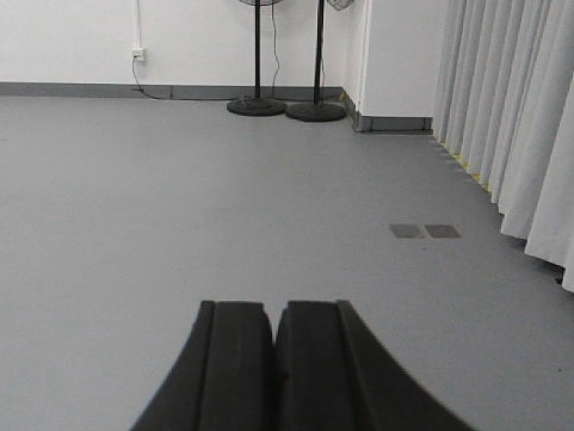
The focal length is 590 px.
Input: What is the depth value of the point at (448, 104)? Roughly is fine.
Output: That's 308 centimeters.
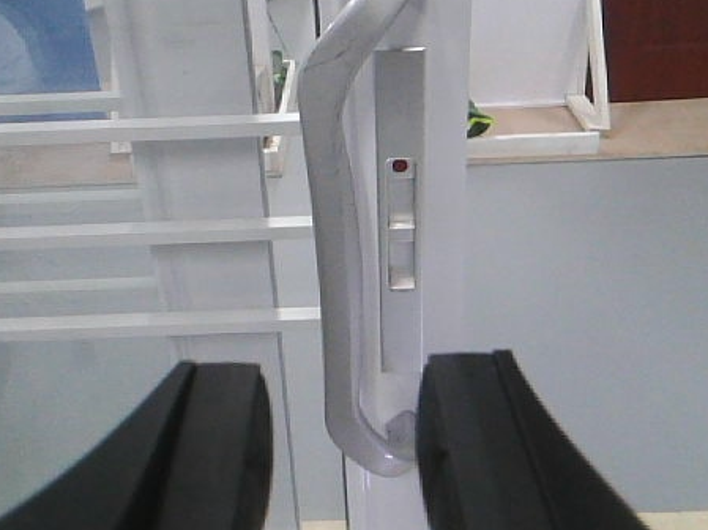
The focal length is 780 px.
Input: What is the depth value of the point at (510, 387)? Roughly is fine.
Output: That's 10 centimeters.
